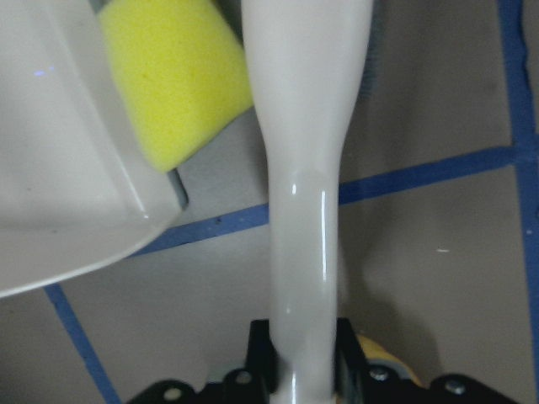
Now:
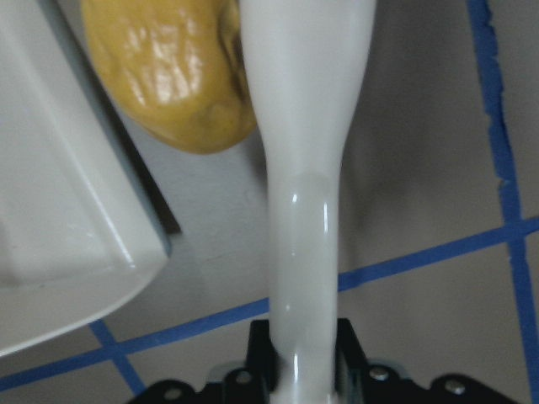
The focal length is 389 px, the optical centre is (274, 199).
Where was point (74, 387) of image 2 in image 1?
out of view
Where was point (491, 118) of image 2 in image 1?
out of view
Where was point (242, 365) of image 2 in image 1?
on the gripper
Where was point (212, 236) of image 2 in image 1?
out of view
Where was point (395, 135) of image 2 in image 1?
out of view
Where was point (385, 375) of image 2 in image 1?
on the gripper
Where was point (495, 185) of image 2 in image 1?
out of view
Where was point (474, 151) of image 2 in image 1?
out of view
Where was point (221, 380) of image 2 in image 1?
on the gripper
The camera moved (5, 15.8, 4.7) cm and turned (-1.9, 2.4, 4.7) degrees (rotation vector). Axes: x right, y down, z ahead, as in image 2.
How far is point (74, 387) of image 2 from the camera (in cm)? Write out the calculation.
Same point in image 1: out of view, so can't triangulate
Estimated depth ≈ 24.5 cm
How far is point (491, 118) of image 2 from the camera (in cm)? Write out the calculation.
Same point in image 1: out of view, so can't triangulate
Estimated depth ≈ 18.3 cm
